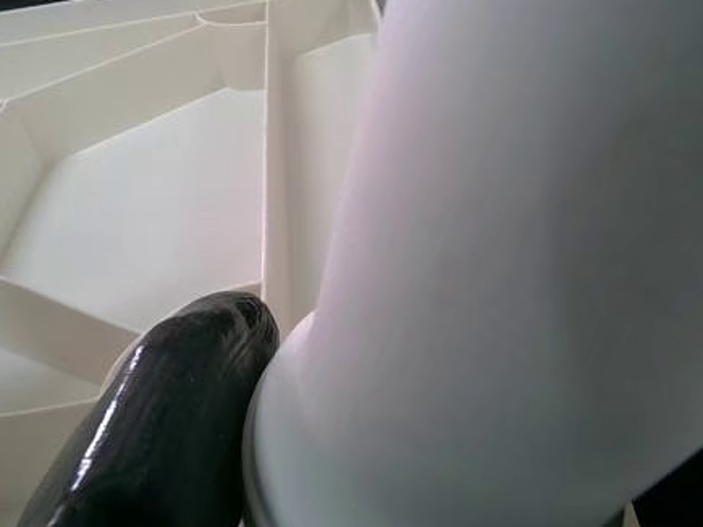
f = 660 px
Q1. What distance separates pixel [660, 149] from the camera (cm)?
A1. I'd say 4.5 cm.

Q2. What distance separates pixel [175, 332] from the camera (cm)?
A2. I'd say 7.3 cm.

Q3. What distance separates pixel [618, 508] from the camera (cm)?
A3. I'd say 6.3 cm.

